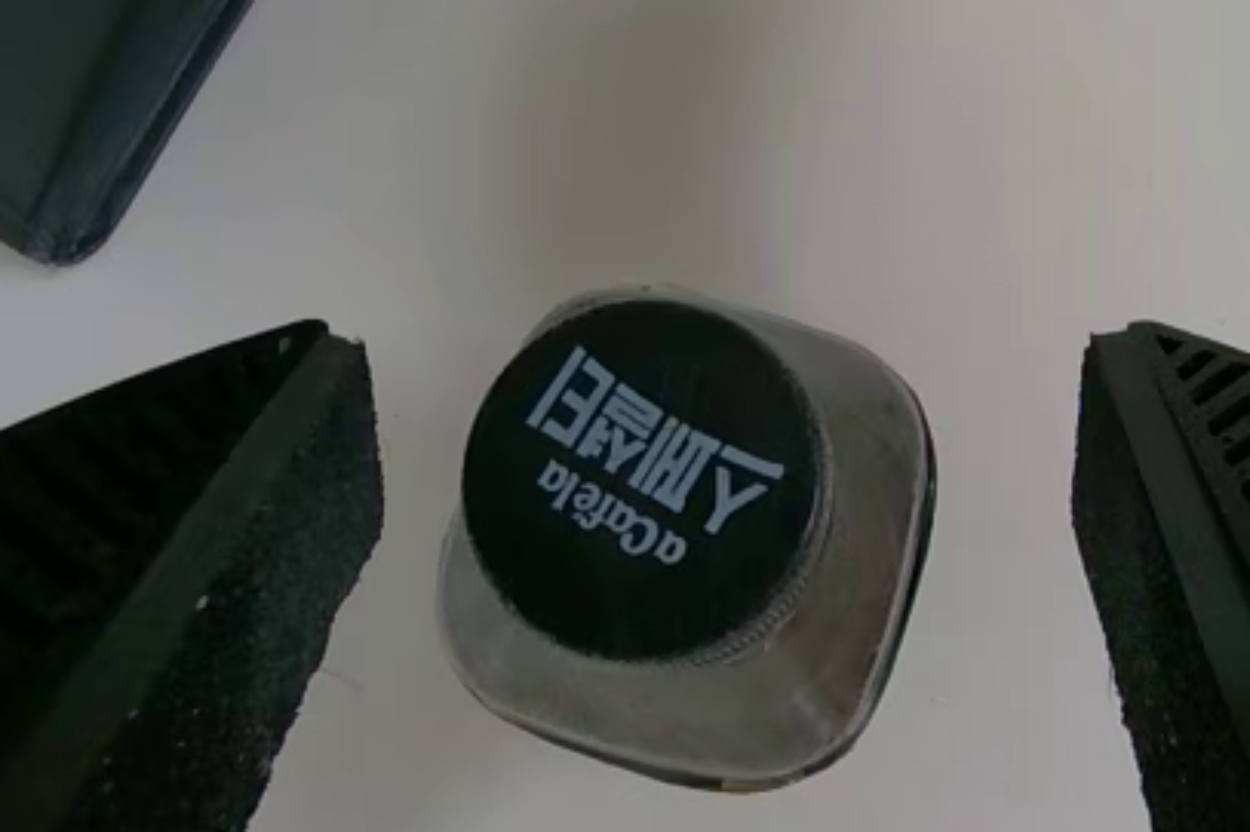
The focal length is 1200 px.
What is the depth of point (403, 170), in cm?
30.4
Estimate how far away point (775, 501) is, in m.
0.120
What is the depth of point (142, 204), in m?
0.302
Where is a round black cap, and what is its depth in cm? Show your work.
Pixel: (640, 474)
Edges: (640, 299), (640, 658)
Apparent size = 658 − 299 = 359 px
Physical size ≈ 3.6 cm
Distance = focal length × physical size ÷ apparent size = 1200 × 3.6 ÷ 359 = 12.0 cm
